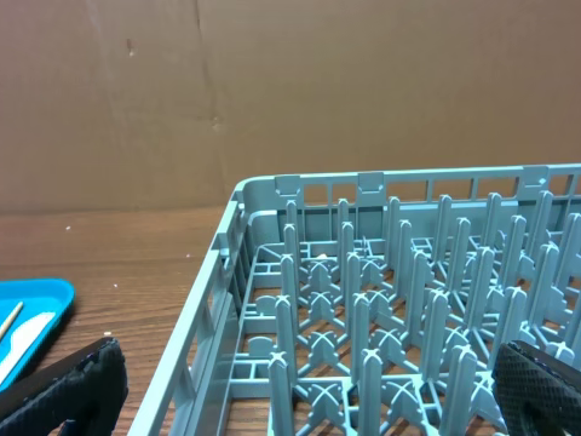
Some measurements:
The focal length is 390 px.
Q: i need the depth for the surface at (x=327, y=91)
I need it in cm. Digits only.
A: 55.5
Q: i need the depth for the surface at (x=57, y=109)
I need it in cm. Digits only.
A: 58.7
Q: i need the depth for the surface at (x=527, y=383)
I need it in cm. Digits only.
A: 8.0
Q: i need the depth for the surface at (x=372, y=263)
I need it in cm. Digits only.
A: 42.0
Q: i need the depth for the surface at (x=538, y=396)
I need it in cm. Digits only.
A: 7.6
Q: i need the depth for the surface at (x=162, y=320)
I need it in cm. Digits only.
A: 39.8
